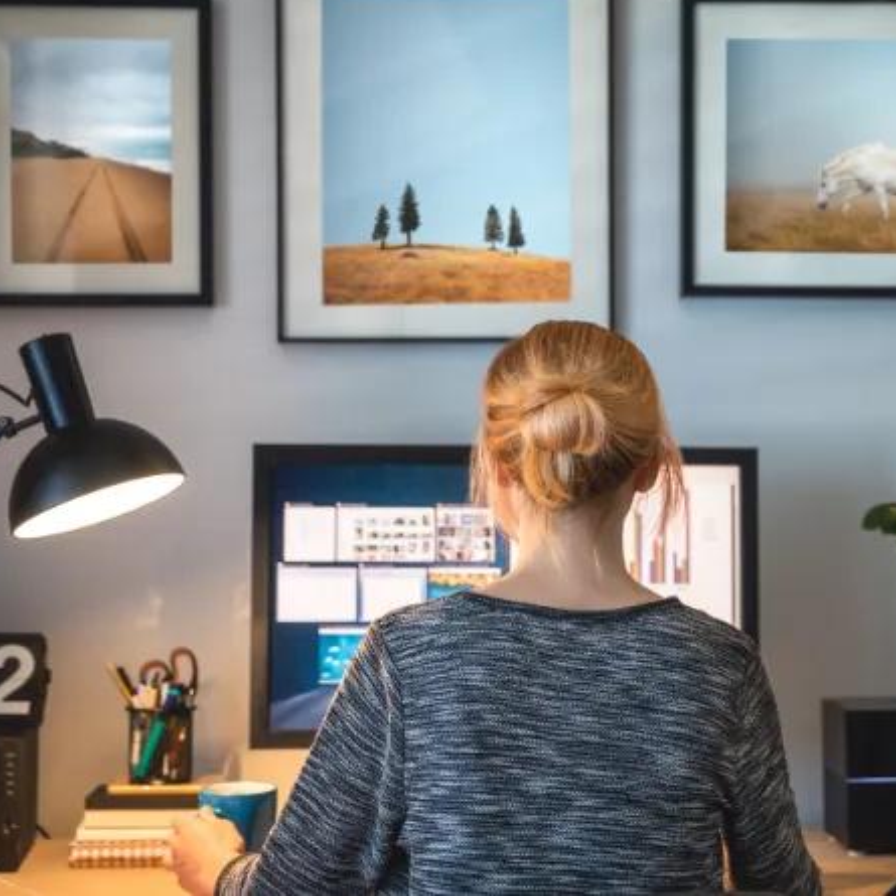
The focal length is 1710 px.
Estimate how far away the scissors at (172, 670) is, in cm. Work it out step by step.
Edge pixels: (137, 673), (199, 673)
True size across the view ~ 8.5 cm
Size in pixels = 199 - 137 = 62 px
Depth = focal length * true size / size in pixels = 1710 * 8.5 / 62 = 234.4 cm
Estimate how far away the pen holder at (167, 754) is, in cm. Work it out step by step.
Edge pixels: (180, 706), (180, 783)
True size across the view ~ 10.1 cm
Size in pixels = 783 - 706 = 77 px
Depth = focal length * true size / size in pixels = 1710 * 10.1 / 77 = 224.3 cm
